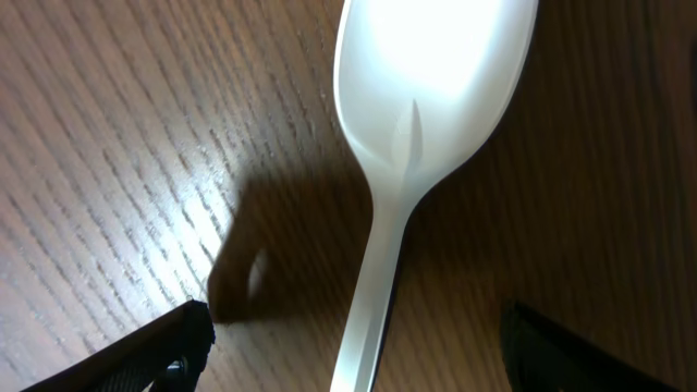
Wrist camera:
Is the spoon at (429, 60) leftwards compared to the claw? no
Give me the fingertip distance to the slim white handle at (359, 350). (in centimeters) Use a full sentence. The gap between the jaw tips and the slim white handle at (359, 350) is about 1.4 cm.
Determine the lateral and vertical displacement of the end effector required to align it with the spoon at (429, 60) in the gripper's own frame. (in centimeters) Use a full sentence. The sideways and vertical offset from the gripper's axis to the spoon at (429, 60) is 1.9 cm right and 6.5 cm up.
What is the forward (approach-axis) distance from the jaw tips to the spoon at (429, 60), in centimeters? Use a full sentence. Measured along the approach axis, the fingertips are short of the spoon at (429, 60) by 1.5 cm.
